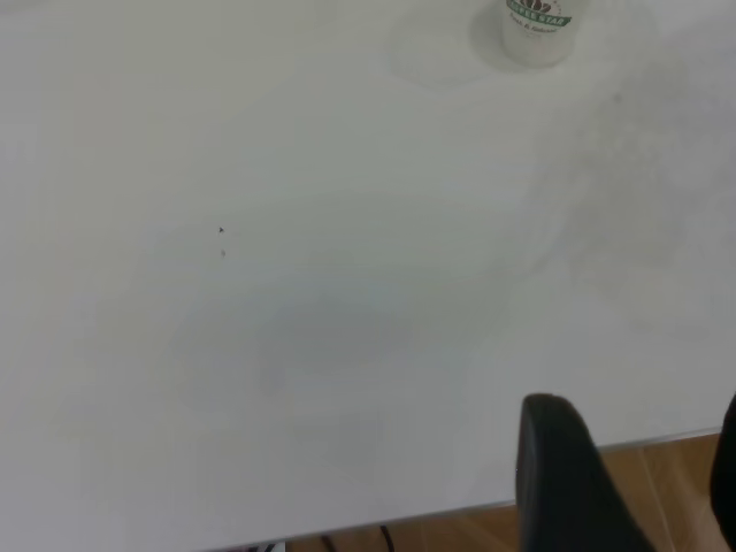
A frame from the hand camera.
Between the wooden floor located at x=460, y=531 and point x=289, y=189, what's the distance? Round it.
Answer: about 13 inches
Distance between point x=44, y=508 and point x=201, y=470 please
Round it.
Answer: about 4 inches
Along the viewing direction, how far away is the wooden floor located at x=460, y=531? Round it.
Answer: about 24 inches
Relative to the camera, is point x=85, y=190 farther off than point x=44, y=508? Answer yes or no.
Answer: yes
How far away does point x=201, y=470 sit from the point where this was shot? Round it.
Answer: about 19 inches
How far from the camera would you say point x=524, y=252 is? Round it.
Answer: about 21 inches
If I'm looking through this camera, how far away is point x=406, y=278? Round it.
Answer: about 21 inches
